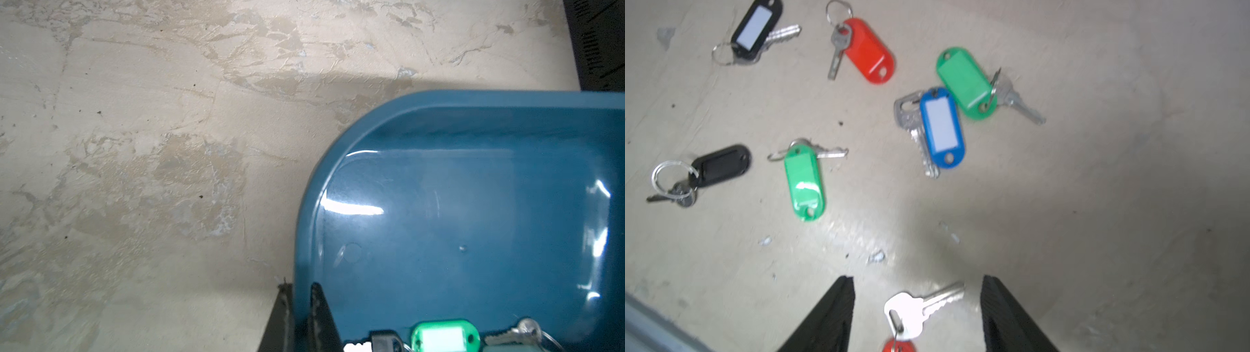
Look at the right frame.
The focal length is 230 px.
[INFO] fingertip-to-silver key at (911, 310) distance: 65 mm.
